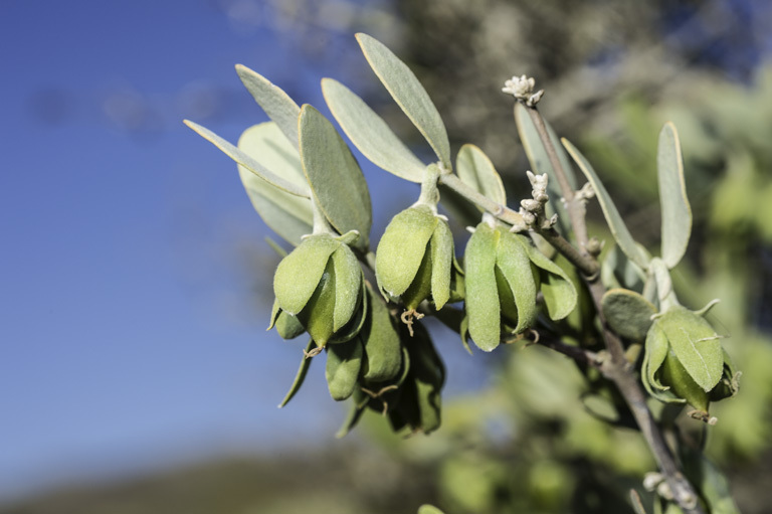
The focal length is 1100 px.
### How far is the green seed pod at [498, 285] to the silvery green leaf at [672, 196]? Answer in centimetres.
Around 4 cm, point to point.

### Depth of the silvery green leaf at [672, 196] from the viewer? Answer in centimetres.
20 cm from the camera.

### Let me know the length of the green seed pod at [498, 285]. Answer in centimetres.
I'd say 2 cm.

### Length of the silvery green leaf at [672, 196] (longest side)? Answer in centimetres.
Maybe 3 cm.

